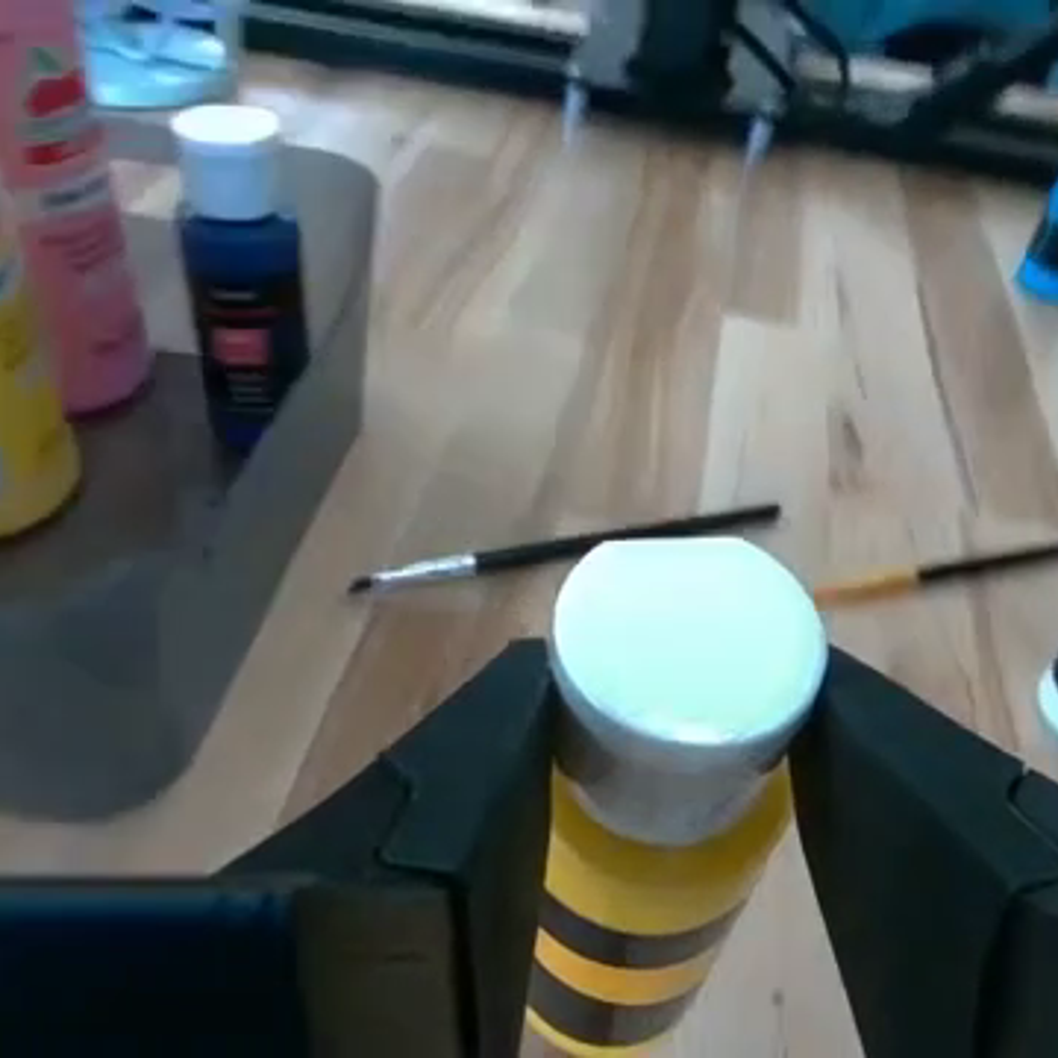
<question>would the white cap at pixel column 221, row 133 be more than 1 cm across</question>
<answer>yes</answer>
